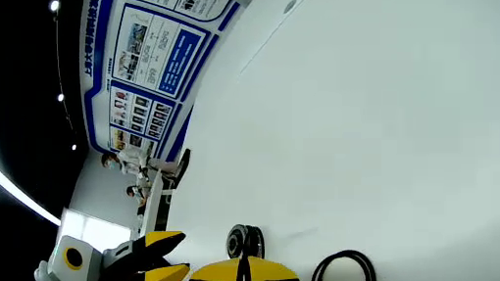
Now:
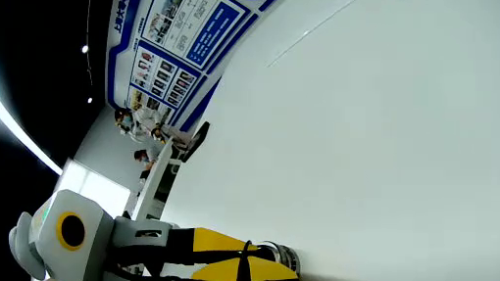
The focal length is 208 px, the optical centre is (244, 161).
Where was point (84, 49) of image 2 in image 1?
[60, 98]
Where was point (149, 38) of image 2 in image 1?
[120, 77]
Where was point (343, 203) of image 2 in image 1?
[285, 184]
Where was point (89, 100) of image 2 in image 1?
[73, 147]
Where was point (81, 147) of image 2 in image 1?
[74, 195]
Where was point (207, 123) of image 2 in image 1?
[188, 150]
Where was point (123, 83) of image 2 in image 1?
[103, 125]
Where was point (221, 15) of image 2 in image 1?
[183, 42]
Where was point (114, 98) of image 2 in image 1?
[97, 141]
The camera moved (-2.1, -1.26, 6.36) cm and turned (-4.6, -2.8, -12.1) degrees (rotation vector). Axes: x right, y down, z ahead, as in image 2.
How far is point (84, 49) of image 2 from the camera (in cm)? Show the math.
Same point in image 1: (60, 98)
Lens distortion: too large to triangulate
Estimated depth ≈ 189.5 cm
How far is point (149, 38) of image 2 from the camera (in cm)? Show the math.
Same point in image 1: (120, 77)
Lens distortion: too large to triangulate
Estimated depth ≈ 218.8 cm
